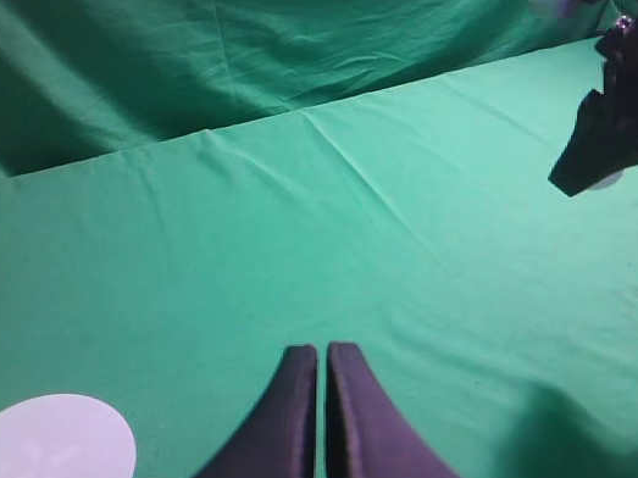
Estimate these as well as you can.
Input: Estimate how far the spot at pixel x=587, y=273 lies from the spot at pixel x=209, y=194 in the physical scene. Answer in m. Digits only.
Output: 0.38
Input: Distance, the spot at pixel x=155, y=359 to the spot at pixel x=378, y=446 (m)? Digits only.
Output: 0.43
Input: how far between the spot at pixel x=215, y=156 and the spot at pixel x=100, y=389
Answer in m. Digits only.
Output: 0.33
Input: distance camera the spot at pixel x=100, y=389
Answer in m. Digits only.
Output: 0.46
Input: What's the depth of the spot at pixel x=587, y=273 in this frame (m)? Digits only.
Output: 0.54
